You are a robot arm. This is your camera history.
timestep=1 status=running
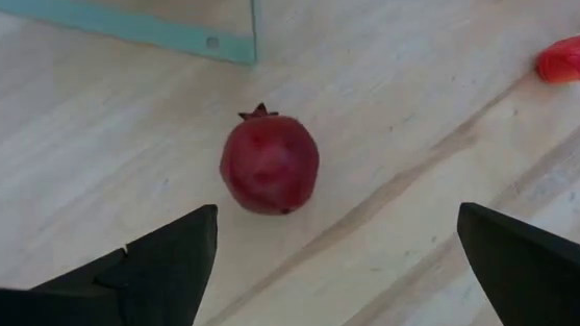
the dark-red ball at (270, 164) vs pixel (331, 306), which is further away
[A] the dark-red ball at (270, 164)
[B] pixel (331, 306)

B

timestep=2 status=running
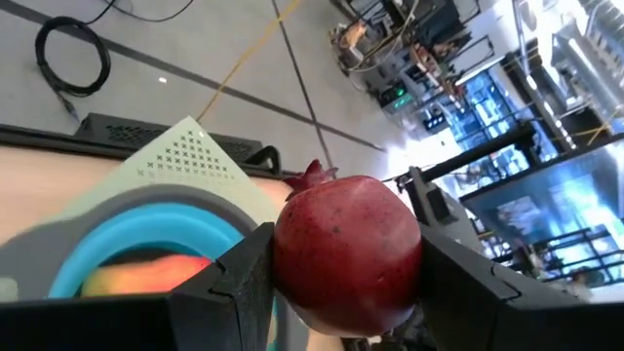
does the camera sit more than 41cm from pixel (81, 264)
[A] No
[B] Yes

A

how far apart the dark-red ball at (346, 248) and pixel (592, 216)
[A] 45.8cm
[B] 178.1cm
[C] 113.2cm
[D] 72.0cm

C

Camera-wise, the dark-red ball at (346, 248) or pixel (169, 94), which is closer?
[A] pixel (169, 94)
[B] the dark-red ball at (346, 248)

B

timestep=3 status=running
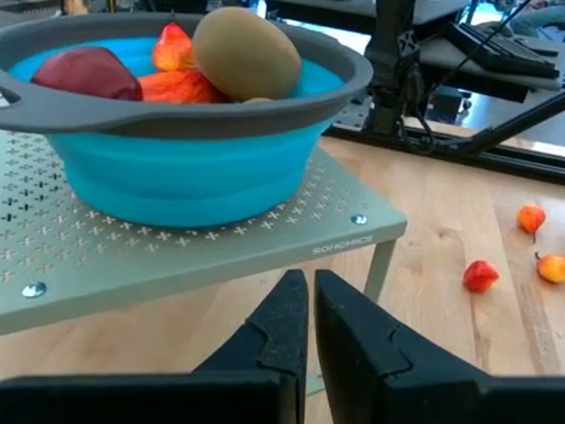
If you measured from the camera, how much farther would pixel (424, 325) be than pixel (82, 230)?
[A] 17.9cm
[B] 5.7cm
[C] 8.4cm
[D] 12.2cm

A

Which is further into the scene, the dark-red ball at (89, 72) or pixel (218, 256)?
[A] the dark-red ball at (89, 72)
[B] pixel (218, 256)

B

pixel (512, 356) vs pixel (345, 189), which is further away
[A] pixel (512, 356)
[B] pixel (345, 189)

A

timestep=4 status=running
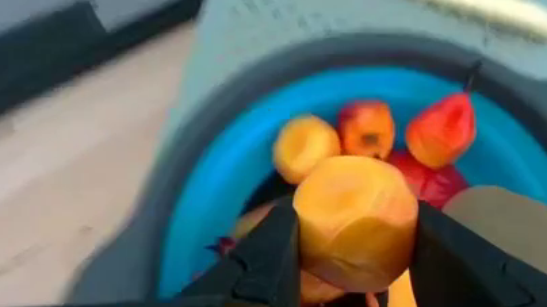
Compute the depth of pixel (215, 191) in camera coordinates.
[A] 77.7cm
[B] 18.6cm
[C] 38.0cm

B

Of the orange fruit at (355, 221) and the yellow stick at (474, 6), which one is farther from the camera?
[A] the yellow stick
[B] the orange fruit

A

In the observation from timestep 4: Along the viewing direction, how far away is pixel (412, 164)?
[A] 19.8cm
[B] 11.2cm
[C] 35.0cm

A

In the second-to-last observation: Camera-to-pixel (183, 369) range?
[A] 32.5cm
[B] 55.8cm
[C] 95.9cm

A

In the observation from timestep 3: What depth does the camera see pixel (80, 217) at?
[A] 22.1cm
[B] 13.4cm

A

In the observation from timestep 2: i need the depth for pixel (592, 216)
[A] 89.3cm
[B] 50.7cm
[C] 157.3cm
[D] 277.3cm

A

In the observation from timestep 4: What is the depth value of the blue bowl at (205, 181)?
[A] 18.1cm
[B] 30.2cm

A

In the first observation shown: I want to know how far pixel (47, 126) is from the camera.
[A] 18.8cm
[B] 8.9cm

A

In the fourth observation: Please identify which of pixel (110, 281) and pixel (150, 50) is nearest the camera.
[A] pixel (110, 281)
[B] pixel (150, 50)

A

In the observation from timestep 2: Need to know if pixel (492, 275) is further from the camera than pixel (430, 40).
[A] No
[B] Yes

A

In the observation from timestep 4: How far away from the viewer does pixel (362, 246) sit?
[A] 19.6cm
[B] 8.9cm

B

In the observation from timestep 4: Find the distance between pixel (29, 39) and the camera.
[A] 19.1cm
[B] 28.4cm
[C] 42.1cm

C

